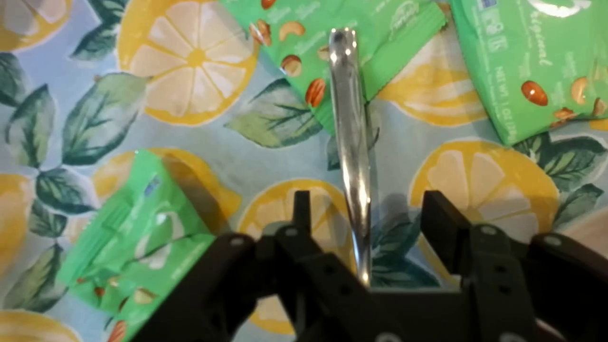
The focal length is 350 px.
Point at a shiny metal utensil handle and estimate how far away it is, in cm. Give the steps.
Position in the image: (351, 142)
Edges: (339, 159), (368, 156)
Span in the image = sqrt((368 - 339)**2 + (159 - 156)**2) = 29 px
True span ~ 1.4 cm
Depth = focal length * true span / span in the image = 350 * 1.4 / 29 = 16.9 cm
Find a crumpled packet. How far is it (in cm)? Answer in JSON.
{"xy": [137, 238], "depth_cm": 14.4}
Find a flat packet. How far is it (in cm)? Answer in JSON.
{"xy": [542, 71], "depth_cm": 17.2}
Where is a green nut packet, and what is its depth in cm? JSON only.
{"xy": [294, 61], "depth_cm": 18.1}
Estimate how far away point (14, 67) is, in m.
0.187
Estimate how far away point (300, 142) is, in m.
0.188
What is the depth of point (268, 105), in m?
0.189
